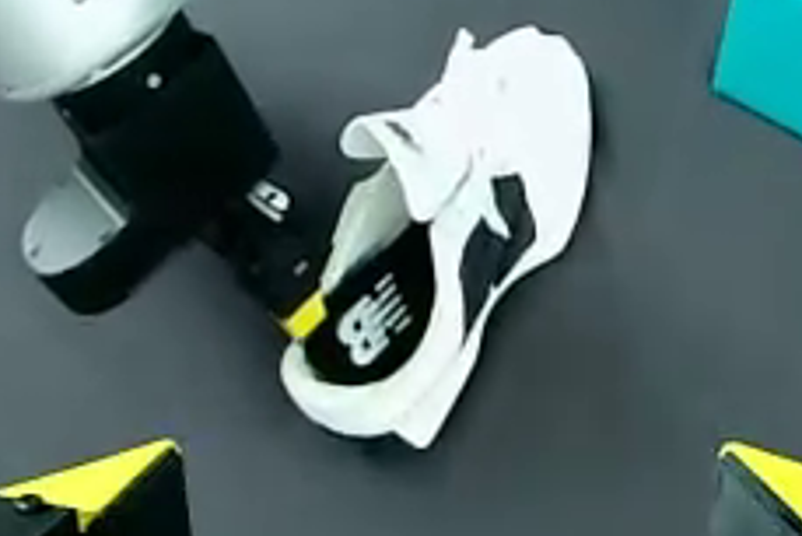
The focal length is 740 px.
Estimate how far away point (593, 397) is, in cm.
43.7
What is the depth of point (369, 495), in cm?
44.0
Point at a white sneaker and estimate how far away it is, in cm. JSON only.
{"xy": [481, 159], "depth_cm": 42.4}
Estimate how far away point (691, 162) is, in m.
0.481
